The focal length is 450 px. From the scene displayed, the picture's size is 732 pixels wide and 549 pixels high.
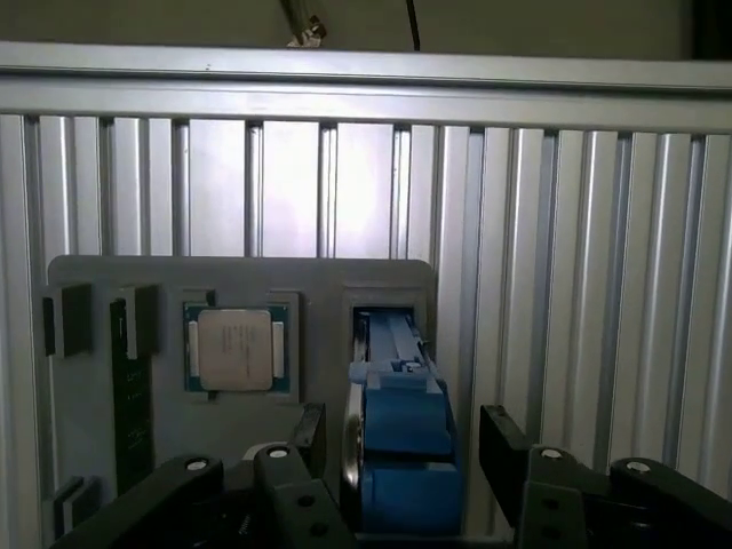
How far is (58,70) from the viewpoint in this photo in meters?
0.229

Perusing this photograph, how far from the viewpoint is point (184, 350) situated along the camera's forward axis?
22.9 cm

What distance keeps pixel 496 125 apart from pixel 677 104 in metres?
0.097

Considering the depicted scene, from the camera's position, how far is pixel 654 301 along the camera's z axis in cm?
24.4

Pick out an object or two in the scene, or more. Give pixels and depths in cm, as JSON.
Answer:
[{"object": "square processor chip", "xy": [235, 349], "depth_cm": 22.3}, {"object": "disk", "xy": [400, 469], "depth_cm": 9.4}]

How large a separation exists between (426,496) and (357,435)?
2.6 cm

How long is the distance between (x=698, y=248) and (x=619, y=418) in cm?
10.2

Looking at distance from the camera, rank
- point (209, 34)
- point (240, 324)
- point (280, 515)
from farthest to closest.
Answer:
1. point (209, 34)
2. point (240, 324)
3. point (280, 515)

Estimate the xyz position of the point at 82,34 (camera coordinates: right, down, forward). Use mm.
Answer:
(-597, -516, 941)

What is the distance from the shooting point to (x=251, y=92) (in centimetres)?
23.1

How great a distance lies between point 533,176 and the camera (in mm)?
237

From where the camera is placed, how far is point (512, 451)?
0.386ft

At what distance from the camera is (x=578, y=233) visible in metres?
0.241

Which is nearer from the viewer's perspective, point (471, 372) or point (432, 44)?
point (471, 372)

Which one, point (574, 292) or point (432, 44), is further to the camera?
point (432, 44)

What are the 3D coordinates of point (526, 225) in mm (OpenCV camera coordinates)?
(85, -29, 240)

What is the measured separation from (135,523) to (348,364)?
0.529ft

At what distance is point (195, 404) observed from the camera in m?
0.239
